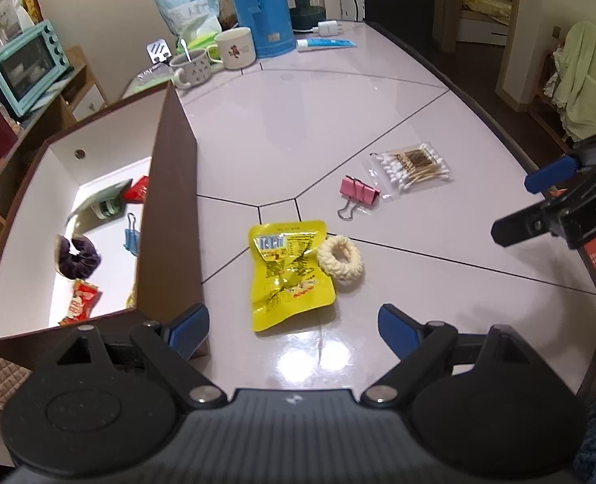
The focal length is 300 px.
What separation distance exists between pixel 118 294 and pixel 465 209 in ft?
1.375

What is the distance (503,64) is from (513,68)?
4.01 inches

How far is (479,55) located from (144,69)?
9.380 ft

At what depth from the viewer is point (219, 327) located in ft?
0.899

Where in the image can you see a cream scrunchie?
[340, 257]

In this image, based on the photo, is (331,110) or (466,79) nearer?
(331,110)

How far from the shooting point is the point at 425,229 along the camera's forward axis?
0.306 meters

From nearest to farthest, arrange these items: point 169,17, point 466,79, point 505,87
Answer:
1. point 169,17
2. point 505,87
3. point 466,79

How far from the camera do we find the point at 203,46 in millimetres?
572

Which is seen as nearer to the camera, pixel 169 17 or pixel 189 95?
pixel 189 95

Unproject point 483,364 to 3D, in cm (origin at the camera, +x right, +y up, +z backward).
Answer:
(5.1, -3.4, -6.6)

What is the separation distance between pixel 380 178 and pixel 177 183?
0.776ft

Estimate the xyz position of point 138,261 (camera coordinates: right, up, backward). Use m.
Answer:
(-0.103, -0.013, -0.175)

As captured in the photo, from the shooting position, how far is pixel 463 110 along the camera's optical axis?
42.2cm

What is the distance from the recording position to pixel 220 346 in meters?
0.263

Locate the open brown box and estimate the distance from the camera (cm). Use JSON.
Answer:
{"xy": [171, 204], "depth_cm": 26.2}

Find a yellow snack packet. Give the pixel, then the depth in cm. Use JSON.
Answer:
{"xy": [290, 275], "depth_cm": 27.2}

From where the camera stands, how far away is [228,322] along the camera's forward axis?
0.275 m

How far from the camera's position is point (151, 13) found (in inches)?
34.66

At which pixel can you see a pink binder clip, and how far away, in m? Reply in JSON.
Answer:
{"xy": [358, 192], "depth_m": 0.324}

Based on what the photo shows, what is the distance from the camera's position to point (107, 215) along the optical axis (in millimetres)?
362
